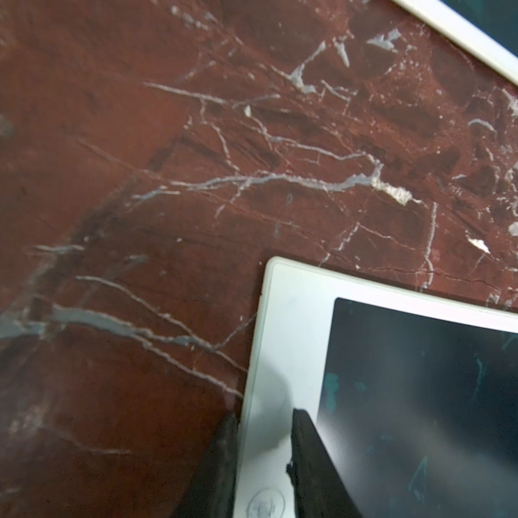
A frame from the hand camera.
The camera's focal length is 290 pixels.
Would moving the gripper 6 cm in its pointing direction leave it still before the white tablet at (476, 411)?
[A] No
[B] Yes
[A] No
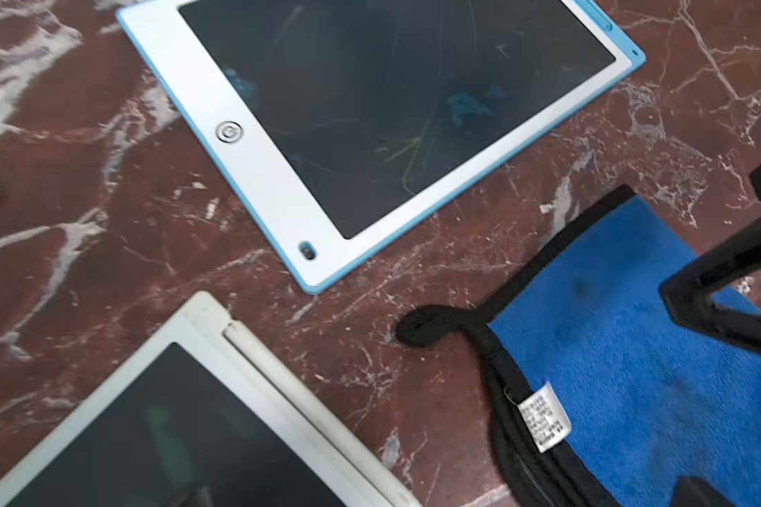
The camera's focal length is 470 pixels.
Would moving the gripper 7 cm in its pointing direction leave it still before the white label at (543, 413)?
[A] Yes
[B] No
[A] Yes
